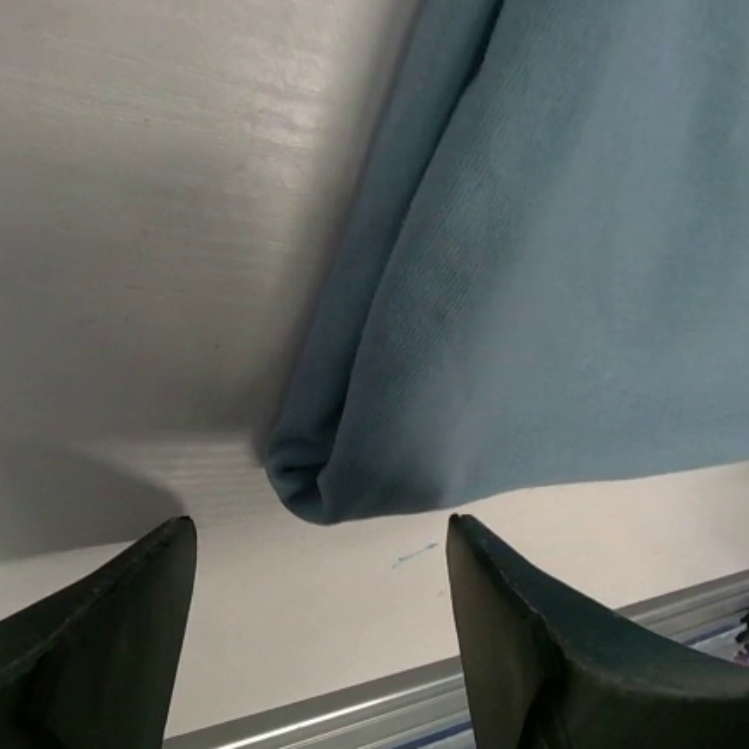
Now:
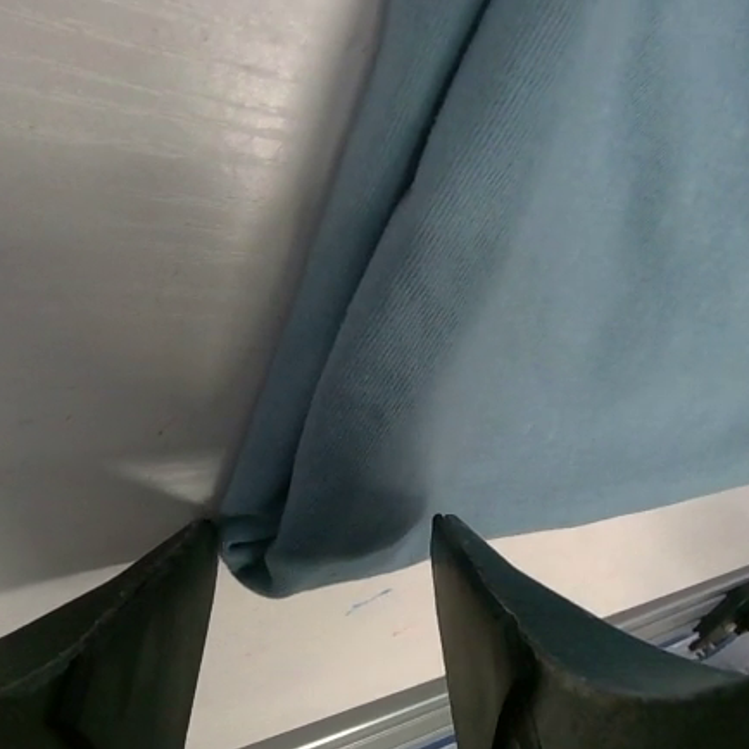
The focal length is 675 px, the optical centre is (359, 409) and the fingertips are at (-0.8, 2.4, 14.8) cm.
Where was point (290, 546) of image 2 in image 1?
[339, 477]
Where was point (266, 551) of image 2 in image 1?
[318, 475]
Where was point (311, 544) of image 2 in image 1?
[358, 479]
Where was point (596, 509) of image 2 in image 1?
[651, 461]
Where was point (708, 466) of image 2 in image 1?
out of view
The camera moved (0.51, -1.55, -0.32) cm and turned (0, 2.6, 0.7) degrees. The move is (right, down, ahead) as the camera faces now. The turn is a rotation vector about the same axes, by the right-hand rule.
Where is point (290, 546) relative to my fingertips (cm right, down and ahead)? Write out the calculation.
Match in image 1: (339, 477)
Lens distortion: small
Without the rotation = (339, 477) rotated by (0, -2.6, -0.7) degrees = (309, 478)
Disparity in y = 478 - 546 = -68 px
Pixels from centre = 478 - 409 = 69 px
Depth = (focal length · move down - pixels from centre · move ahead) / disparity = (675 · (-1.55) - 69 · (-0.32)) / (-68) = (-1046.25 - (-22.08)) / (-68) = -1024.17 / (-68) = 15.1 cm
Right of the camera = (x - centre x) · depth / focal length = (290 - 359) · 15.1 / 675 = -1.5 cm
Down from the camera = (y - centre y) · depth / focal length = (546 - 409) · 15.1 / 675 = 3.1 cm
From the fingertips = (right, down, depth) - fingertips = (-1.5, 3.1, 15.1) - (-0.8, 2.4, 14.8) = (-0.7, 0.7, 0.3) cm
Between the fingers? yes
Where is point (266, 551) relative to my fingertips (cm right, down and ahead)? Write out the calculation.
Match in image 1: (318, 475)
Lens distortion: small
Without the rotation = (318, 475) rotated by (0, -2.6, -0.7) degrees = (288, 476)
Disparity in y = 476 - 551 = -75 px
Pixels from centre = 476 - 409 = 67 px
Depth = (focal length · move down - pixels from centre · move ahead) / disparity = (675 · (-1.55) - 67 · (-0.32)) / (-75) = (-1046.25 - (-21.44)) / (-75) = -1024.81 / (-75) = 13.7 cm
Right of the camera = (x - centre x) · depth / focal length = (266 - 359) · 13.7 / 675 = -1.9 cm
Down from the camera = (y - centre y) · depth / focal length = (551 - 409) · 13.7 / 675 = 2.9 cm
From the fingertips = (right, down, depth) - fingertips = (-1.9, 2.9, 13.7) - (-0.8, 2.4, 14.8) = (-1.1, 0.5, -1.1) cm
Between the fingers? yes
